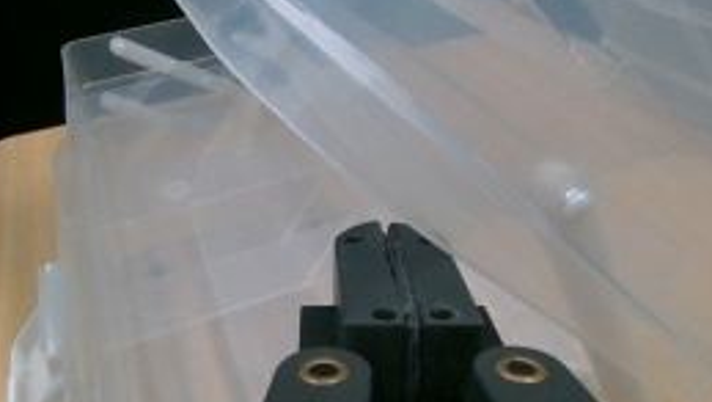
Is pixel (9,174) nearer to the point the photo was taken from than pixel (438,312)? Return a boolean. False
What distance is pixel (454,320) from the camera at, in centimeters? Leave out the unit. 7.8
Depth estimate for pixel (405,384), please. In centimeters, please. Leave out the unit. 7.9
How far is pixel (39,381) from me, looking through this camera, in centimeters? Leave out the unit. 26.4
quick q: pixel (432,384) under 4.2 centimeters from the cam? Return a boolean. False
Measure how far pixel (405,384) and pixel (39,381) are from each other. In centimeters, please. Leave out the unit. 24.6
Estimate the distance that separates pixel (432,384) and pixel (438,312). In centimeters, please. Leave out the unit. 1.0
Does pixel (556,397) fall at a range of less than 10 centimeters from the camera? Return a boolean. True
